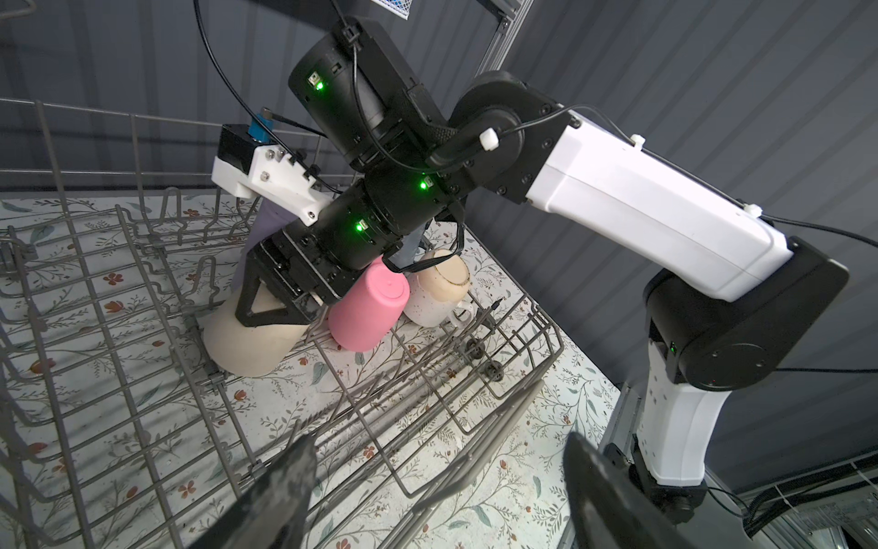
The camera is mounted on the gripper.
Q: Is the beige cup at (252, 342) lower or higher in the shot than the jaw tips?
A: In the shot, the beige cup at (252, 342) appears higher than the jaw tips.
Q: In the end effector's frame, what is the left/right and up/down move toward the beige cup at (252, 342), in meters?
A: Move the gripper 0.173 m to the left and 0.095 m down.
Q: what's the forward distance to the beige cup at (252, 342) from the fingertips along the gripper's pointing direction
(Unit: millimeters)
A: Roughly 172 mm.
